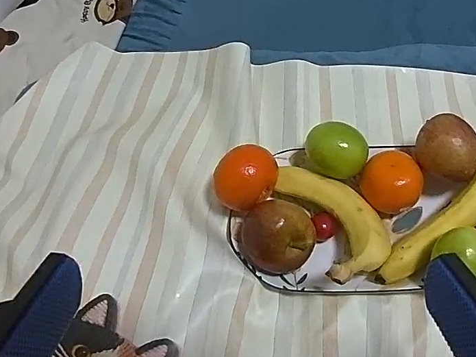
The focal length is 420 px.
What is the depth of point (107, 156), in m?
0.424
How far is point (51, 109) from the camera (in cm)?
47.4
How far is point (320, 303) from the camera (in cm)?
33.4
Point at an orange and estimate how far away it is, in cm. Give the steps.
Location: (390, 183)
Endpoints: (377, 154), (404, 209)
Size in the image = √((404 - 377)² + (209 - 154)²) = 61 px
Real size ≈ 5.7 cm
Depth = focal length × real size / size in the image = 420 × 5.7 / 61 = 39.2 cm
